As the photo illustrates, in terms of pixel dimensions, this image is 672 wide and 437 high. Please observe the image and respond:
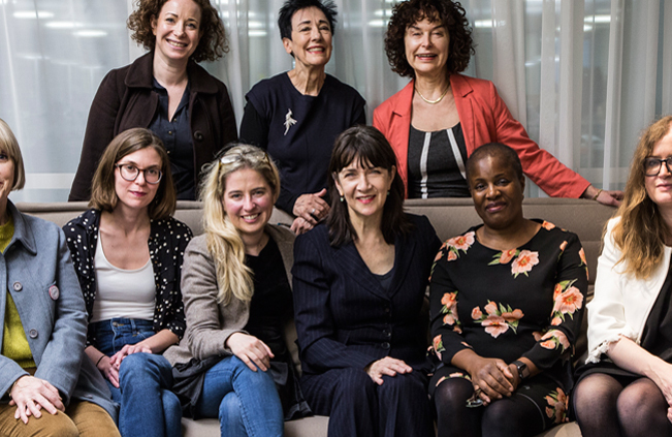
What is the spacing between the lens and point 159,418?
1.78 meters

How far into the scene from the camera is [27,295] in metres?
1.85

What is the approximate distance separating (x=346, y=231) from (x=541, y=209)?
874mm

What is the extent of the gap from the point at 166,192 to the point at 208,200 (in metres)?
0.20

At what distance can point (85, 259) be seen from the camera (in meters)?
2.11

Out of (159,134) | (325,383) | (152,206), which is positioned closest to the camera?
(325,383)

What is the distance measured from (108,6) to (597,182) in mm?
2482

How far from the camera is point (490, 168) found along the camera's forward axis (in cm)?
201

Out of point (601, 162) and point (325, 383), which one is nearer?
point (325, 383)

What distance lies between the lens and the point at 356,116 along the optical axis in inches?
113

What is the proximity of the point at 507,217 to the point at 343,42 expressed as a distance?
1448mm

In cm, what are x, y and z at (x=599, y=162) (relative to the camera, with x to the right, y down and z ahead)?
(128, -27, 316)

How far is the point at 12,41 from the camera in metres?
2.99

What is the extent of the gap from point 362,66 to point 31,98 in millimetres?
1586

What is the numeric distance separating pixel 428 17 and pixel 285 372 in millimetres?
1630

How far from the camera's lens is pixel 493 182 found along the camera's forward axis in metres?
2.01

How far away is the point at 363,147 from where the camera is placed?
2.06 meters

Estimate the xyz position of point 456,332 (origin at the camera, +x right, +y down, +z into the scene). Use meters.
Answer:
(0.37, 0.35, 1.99)

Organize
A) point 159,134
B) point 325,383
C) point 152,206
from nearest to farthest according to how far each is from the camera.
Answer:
1. point 325,383
2. point 152,206
3. point 159,134

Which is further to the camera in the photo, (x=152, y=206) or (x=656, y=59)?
(x=656, y=59)

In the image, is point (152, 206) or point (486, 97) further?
point (486, 97)

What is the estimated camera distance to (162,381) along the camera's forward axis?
190cm

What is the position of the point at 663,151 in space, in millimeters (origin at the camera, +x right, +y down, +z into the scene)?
(912, -187, 1806)
